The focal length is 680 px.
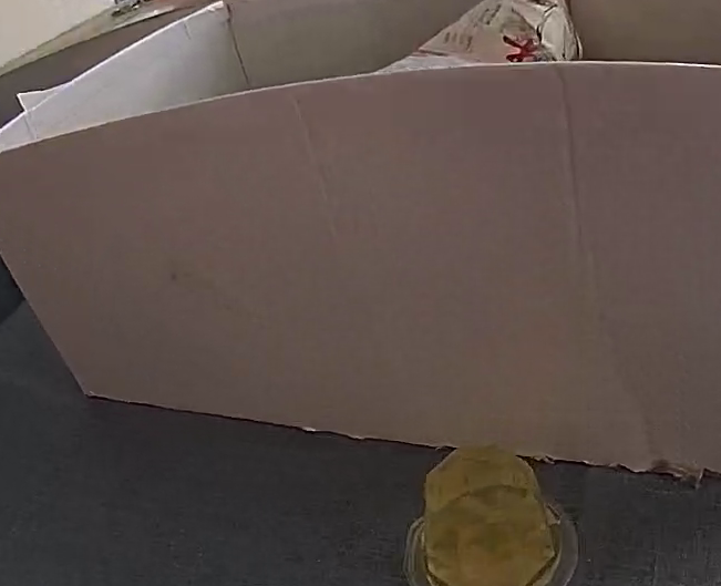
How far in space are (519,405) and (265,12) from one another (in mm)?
281

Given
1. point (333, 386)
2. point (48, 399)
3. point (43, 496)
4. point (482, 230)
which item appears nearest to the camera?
point (482, 230)

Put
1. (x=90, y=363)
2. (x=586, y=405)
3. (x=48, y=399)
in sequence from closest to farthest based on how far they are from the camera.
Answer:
(x=586, y=405)
(x=90, y=363)
(x=48, y=399)

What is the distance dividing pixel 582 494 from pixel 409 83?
0.401 ft

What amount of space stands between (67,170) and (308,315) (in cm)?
9.1

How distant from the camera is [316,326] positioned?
0.653ft

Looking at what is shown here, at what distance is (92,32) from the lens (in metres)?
0.583

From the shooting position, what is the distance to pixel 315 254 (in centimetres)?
18.2

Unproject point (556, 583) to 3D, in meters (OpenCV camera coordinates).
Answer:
(0.051, 0.075, 0.161)

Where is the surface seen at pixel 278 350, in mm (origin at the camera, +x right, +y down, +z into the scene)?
(-26, 18, 213)

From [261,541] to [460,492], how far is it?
6.9cm

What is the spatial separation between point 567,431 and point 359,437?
0.235 feet

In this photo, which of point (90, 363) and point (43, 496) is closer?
point (43, 496)

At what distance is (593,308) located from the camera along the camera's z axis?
6.21 inches

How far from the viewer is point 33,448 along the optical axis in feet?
0.883

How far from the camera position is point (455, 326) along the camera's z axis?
0.178 meters

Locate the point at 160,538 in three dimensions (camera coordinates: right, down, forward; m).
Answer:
(-0.068, 0.079, 0.209)

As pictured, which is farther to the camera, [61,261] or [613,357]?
[61,261]

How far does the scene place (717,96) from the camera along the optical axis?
0.117 metres

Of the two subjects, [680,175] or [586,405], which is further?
[586,405]

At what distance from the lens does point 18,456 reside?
26.7 centimetres

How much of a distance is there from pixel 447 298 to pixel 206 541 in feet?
0.358

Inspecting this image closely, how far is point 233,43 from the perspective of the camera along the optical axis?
383mm
